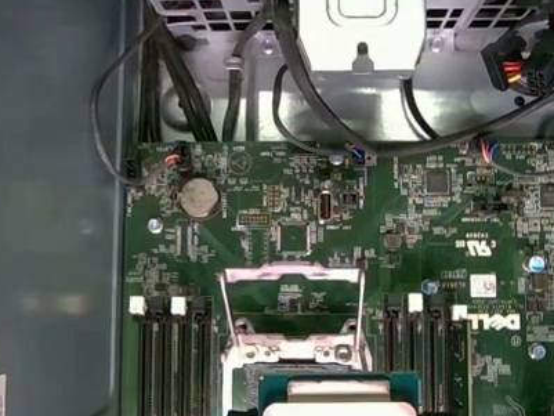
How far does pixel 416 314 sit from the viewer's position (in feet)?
0.884

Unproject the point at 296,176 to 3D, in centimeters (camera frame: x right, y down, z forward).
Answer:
(1.0, -1.7, 28.6)

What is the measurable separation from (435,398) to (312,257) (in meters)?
0.093

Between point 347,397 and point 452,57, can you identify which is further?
point 452,57

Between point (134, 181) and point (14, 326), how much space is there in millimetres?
107

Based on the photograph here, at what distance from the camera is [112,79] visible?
0.275 meters

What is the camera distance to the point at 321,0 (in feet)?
0.682

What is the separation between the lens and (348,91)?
0.298 m

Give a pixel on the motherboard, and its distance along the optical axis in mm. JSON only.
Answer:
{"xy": [522, 223], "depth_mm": 274}

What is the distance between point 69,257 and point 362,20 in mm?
152

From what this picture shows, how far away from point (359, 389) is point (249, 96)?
197mm

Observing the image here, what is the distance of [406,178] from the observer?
0.281 m

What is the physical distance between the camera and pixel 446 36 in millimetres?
298

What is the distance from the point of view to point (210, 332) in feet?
0.916

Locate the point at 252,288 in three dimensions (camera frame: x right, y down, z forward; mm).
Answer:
(-13, 41, 282)

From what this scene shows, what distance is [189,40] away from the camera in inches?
12.13

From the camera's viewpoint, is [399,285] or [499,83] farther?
[399,285]

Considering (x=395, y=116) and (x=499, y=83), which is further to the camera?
(x=395, y=116)
